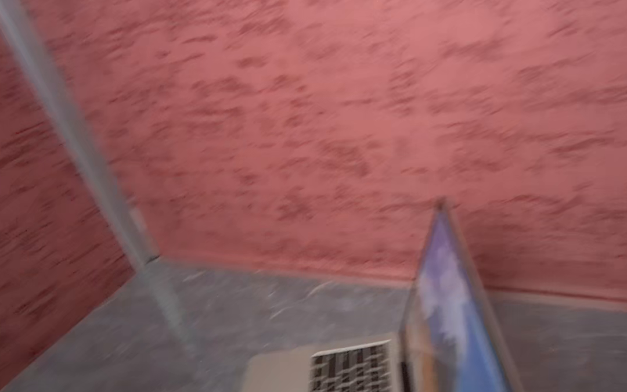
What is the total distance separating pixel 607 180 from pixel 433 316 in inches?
10.36

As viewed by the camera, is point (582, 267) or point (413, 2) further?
point (582, 267)

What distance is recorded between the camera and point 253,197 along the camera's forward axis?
2.336 ft

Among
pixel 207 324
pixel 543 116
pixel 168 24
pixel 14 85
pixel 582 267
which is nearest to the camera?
pixel 543 116

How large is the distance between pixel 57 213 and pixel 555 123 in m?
0.852

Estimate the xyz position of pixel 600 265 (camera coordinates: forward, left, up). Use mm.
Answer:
(467, -381, -85)

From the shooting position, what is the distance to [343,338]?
0.547 meters

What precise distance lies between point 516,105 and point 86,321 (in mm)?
784

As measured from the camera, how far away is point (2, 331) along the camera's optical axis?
2.384 ft

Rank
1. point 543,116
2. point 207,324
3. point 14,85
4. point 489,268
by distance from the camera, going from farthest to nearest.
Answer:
1. point 14,85
2. point 207,324
3. point 489,268
4. point 543,116

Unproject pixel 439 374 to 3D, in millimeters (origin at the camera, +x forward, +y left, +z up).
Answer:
(342, -118, -155)

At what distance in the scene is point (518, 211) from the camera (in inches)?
19.26

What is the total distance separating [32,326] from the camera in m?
0.763

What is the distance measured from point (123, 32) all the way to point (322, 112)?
34.5 cm

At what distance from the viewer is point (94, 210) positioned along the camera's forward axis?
2.836ft

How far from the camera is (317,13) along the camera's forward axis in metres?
0.499

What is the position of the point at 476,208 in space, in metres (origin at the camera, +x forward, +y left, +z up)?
(0.516, -0.229, -0.016)

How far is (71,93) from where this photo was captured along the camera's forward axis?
0.801m

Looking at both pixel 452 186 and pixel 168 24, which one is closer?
pixel 452 186

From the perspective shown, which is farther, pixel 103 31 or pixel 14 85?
pixel 14 85

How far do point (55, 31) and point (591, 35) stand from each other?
2.638 ft

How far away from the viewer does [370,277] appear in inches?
25.69

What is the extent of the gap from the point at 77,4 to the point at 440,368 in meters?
0.724
